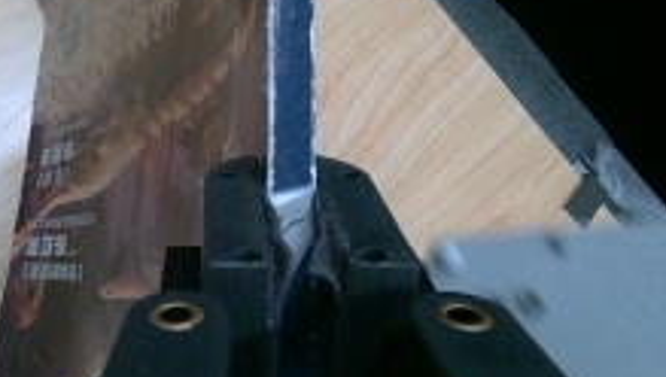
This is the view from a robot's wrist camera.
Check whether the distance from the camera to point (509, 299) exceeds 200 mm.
Nope
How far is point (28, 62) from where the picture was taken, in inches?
About 12.7 in
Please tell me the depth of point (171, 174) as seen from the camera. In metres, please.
About 0.157 m
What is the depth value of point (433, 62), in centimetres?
About 47.7 cm
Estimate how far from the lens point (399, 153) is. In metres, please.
About 0.433 m
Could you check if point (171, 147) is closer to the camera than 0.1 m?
Nope
